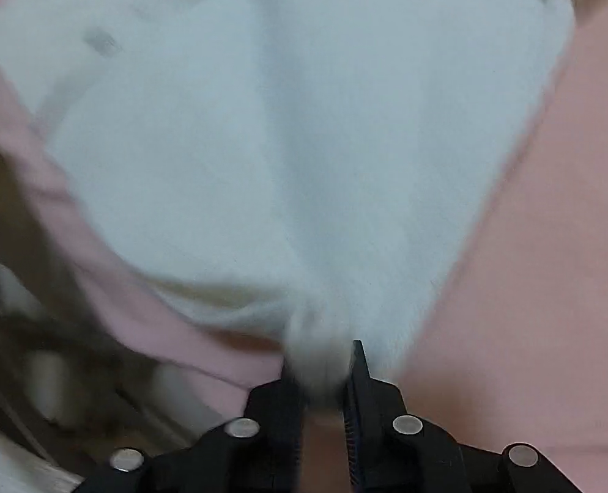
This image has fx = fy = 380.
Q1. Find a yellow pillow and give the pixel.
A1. yellow pillow not visible

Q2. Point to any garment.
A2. [290, 94]

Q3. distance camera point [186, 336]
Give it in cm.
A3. 15.9 centimetres

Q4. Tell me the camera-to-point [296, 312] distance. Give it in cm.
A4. 14.9 centimetres

